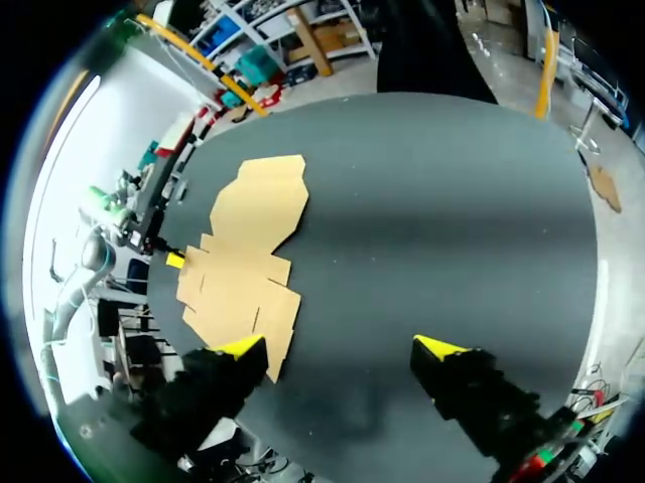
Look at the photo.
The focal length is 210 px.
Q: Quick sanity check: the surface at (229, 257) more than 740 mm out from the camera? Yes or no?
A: No.
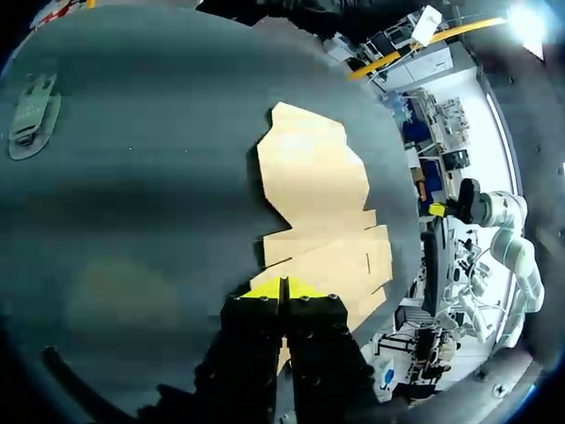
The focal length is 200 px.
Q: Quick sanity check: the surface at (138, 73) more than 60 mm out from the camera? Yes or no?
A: Yes.
